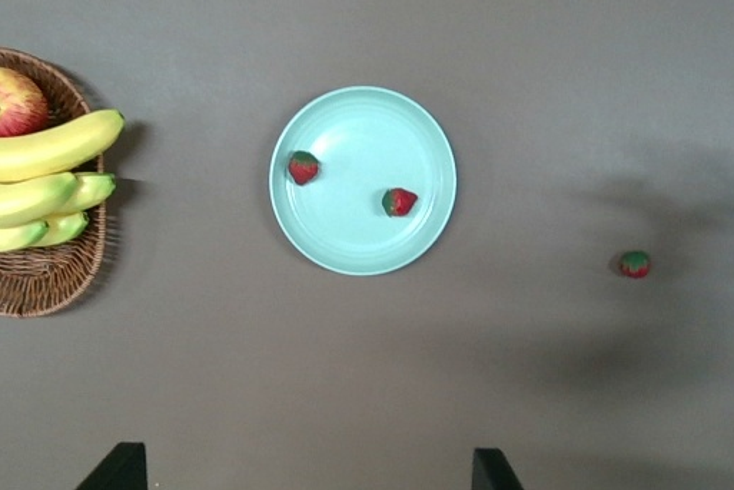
width (the mint-green plate) (meters): 0.201
distance from camera to the mint-green plate (meters): 0.607
